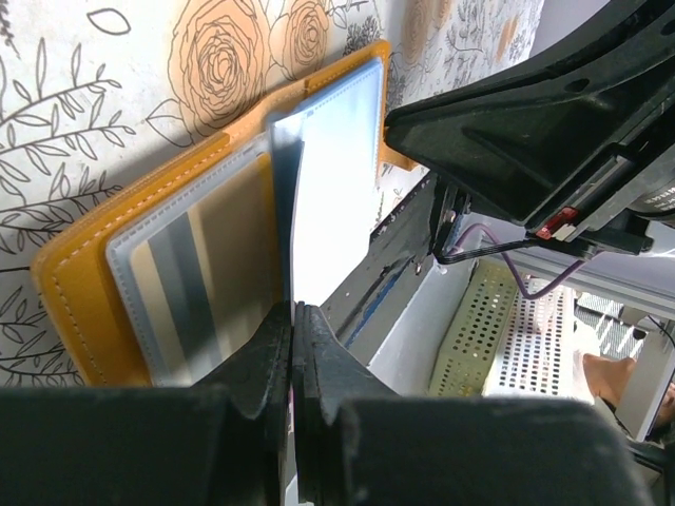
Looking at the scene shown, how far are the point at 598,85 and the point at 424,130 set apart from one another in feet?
0.23

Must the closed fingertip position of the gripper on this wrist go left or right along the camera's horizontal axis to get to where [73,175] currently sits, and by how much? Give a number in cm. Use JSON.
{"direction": "left", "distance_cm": 3.9}

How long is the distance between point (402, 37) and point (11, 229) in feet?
0.63

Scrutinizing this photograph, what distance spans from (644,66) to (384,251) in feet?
0.54

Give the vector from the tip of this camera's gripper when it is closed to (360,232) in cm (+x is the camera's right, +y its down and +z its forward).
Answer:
(2.5, -3.0, 7.1)

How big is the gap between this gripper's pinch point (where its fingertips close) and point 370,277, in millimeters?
150

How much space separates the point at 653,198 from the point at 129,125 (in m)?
0.22

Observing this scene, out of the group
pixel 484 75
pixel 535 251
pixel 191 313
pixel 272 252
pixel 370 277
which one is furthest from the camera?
pixel 535 251

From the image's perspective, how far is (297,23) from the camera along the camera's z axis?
0.14 meters

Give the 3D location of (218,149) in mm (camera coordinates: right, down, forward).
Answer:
(-30, -27, 114)

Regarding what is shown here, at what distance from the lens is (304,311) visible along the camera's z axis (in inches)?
5.13

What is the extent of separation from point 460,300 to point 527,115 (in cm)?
67.1

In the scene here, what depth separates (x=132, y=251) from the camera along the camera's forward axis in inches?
3.55

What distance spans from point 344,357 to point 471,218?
43.7 centimetres

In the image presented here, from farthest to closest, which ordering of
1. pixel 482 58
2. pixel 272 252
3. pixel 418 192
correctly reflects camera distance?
pixel 482 58
pixel 418 192
pixel 272 252

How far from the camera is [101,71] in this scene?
0.09 metres

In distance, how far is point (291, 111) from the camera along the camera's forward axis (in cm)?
14.0

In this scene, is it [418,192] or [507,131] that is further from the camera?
[418,192]

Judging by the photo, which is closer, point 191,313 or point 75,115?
point 75,115

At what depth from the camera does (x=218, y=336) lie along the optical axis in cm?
12.8

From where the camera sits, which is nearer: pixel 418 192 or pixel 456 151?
pixel 456 151

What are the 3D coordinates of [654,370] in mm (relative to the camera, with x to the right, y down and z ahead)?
(633, 236, 950)

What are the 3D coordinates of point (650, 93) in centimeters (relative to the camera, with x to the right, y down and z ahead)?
(11.9, -6.1, 18.2)

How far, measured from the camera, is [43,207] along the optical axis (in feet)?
0.27

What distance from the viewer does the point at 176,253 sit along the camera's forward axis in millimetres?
103

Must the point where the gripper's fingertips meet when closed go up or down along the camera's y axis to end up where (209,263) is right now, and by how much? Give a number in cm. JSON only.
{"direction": "up", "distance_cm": 1.8}

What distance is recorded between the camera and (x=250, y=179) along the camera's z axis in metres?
0.12
